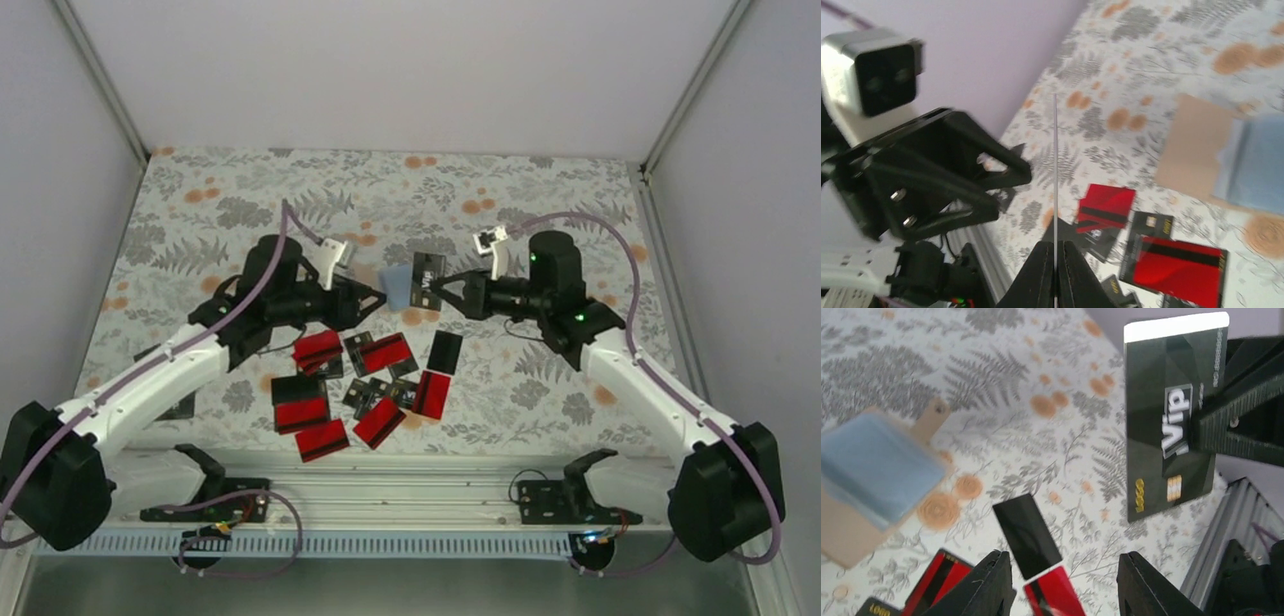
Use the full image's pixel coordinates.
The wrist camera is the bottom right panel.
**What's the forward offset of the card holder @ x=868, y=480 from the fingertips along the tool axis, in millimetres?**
Close to 153mm.

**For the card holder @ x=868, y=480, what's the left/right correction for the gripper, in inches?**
Maybe 7in to the left.

